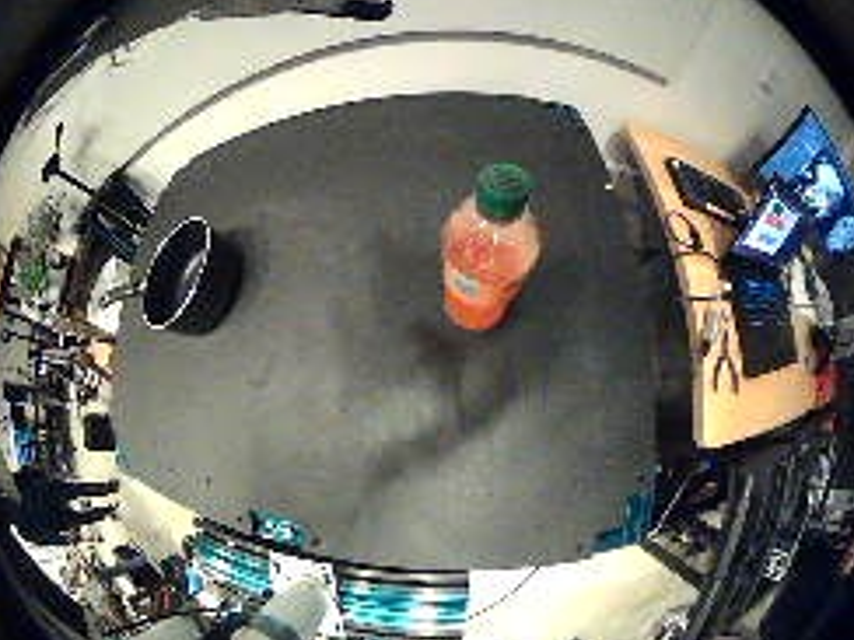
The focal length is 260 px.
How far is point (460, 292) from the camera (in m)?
0.226
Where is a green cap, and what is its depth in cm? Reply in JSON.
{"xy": [505, 187], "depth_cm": 12.8}
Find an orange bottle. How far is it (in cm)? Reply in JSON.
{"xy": [491, 239], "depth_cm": 16.0}
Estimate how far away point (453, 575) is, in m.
0.378
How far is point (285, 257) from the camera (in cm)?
38.6
